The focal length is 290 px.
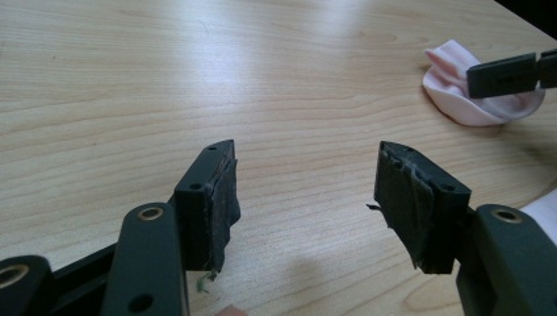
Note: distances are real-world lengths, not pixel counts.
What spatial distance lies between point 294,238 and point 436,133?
144mm

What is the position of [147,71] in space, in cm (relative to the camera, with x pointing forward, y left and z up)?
(16.7, 7.7, 5.1)

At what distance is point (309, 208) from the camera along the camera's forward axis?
136 millimetres

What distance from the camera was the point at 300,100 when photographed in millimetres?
187

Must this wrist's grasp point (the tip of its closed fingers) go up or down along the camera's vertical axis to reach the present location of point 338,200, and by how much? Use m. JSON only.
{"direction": "down", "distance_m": 0.019}

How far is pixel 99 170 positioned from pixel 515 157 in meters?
0.270

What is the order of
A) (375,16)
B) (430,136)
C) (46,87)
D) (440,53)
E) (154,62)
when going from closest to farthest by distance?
(46,87) < (154,62) < (430,136) < (440,53) < (375,16)

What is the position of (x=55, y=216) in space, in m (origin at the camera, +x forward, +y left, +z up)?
(0.105, 0.082, -0.022)

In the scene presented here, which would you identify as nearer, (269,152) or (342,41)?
(269,152)

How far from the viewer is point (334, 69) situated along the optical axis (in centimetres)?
22.5

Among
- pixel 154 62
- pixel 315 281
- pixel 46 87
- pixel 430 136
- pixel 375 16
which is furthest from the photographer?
pixel 375 16

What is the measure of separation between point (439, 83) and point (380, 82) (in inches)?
2.29

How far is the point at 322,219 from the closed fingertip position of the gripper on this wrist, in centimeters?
3.7

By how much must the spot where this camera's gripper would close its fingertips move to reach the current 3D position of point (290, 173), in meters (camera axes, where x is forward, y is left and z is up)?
(0.035, 0.004, -0.006)

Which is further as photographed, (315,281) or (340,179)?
(340,179)

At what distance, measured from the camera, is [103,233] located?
105mm

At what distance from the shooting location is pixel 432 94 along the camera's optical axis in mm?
230

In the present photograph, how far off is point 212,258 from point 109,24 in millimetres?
185

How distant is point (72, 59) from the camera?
157mm

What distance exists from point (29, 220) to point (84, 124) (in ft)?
0.162

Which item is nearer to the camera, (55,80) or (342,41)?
(55,80)

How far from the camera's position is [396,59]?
26.5cm

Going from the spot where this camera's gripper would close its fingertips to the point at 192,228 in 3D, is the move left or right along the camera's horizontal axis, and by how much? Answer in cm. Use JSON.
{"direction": "left", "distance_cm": 3.1}

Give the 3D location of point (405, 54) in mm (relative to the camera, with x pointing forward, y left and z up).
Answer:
(279, -124, 102)

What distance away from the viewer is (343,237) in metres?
0.131

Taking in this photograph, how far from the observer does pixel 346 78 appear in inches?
8.66

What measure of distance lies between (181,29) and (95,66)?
0.070 metres
